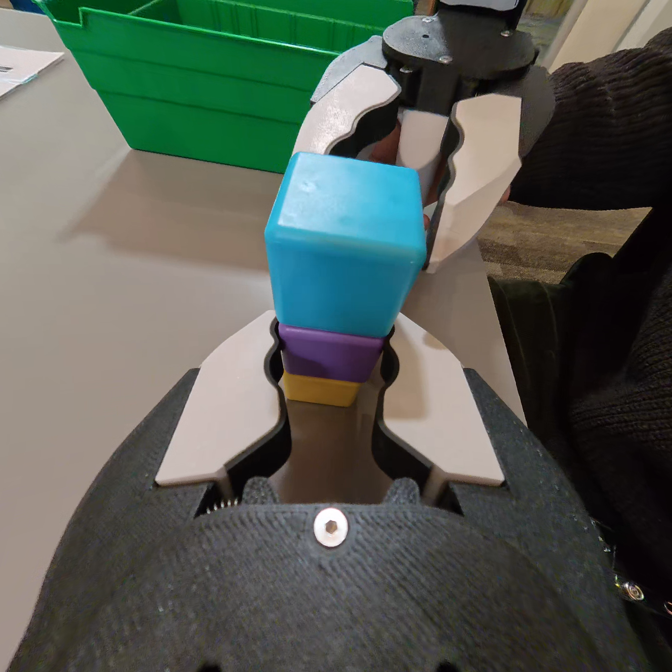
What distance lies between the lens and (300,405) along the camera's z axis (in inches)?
6.85

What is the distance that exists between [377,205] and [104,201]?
0.289 metres

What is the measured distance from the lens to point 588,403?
21.9cm

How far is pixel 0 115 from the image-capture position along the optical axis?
0.301 m

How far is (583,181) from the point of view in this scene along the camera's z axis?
25.3cm

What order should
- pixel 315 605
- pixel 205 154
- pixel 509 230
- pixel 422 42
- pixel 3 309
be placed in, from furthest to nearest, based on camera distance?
pixel 509 230
pixel 205 154
pixel 3 309
pixel 422 42
pixel 315 605

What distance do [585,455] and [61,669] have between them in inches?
11.46

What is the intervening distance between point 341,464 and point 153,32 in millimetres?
326

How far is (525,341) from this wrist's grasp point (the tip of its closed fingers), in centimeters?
24.1

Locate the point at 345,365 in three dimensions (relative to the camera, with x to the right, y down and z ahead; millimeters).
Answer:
(4, 13, 122)

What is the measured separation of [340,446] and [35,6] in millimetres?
3223

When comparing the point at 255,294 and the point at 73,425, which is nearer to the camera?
the point at 73,425

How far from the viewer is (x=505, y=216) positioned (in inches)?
59.01

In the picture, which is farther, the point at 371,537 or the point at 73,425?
the point at 73,425

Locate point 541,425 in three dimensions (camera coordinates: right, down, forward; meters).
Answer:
(0.178, 0.078, 0.245)

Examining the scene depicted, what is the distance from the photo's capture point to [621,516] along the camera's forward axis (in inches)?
7.64

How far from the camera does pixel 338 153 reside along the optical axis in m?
0.116

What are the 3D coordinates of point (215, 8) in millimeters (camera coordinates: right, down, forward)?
(-141, -383, 330)

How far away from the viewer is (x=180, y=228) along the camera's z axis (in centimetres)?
24.2

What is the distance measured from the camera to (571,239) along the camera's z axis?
57.15 inches

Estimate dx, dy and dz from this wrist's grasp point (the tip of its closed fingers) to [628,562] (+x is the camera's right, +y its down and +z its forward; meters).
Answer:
(0.201, 0.164, 0.049)

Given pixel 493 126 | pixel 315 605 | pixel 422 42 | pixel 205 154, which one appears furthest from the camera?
pixel 205 154

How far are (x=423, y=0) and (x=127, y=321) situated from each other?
96.63 inches

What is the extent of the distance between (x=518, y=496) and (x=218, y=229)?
0.872ft

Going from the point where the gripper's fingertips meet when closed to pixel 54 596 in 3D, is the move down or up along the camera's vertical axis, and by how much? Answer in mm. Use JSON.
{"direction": "down", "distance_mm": 52}

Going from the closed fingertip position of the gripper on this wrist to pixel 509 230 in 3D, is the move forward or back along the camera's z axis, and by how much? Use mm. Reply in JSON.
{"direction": "forward", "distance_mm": 1295}

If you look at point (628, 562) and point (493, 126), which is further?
point (628, 562)
